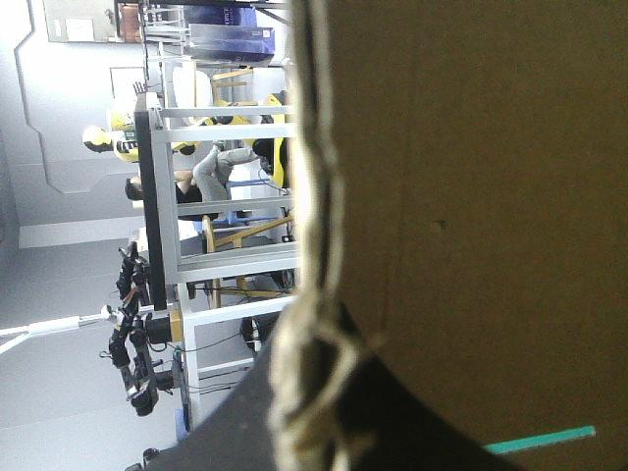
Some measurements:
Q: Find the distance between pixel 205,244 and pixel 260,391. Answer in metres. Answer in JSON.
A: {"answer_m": 3.43}
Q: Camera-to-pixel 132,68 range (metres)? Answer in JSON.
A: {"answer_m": 4.79}
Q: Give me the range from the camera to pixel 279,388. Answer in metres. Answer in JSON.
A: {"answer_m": 0.08}
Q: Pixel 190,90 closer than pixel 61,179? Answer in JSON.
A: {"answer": true}
